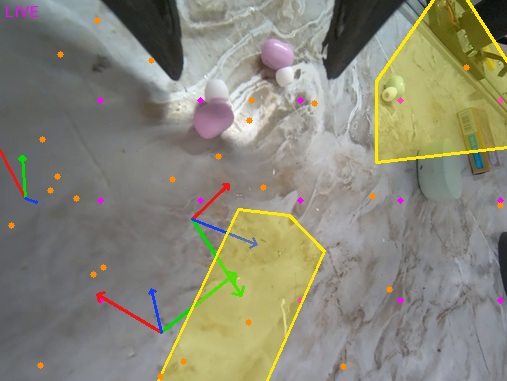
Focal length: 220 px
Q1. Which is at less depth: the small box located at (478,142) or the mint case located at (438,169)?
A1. the mint case

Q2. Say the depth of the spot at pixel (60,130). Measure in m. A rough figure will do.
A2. roughly 0.08 m

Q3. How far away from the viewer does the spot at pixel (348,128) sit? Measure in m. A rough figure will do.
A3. roughly 0.18 m

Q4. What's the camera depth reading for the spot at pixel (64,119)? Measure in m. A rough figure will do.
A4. roughly 0.09 m

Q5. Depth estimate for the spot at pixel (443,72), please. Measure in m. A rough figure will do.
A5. roughly 0.32 m

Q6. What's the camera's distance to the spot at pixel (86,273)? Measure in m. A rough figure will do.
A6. roughly 0.08 m

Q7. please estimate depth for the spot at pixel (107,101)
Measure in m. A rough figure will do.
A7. roughly 0.09 m

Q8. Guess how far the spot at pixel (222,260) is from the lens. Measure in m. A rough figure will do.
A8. roughly 0.11 m

